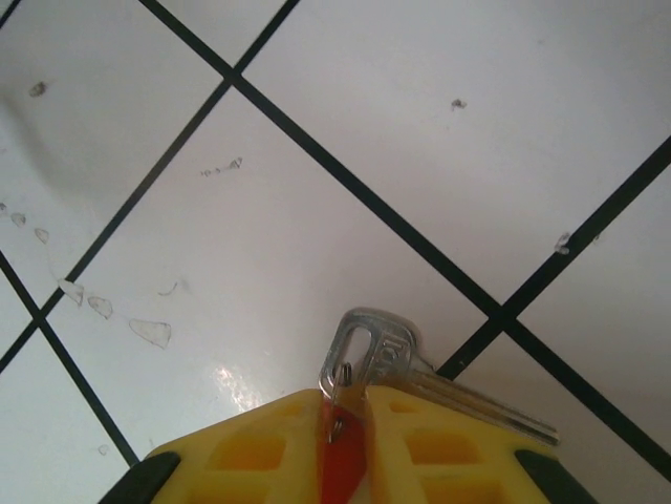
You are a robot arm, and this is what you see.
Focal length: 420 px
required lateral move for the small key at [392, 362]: Right
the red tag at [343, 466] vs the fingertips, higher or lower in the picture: Lower
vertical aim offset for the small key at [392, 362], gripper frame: Up: 6 millimeters
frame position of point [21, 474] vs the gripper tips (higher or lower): Lower
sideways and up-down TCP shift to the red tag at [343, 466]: Left: 0 millimeters, down: 19 millimeters
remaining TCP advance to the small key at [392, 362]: 9 millimeters
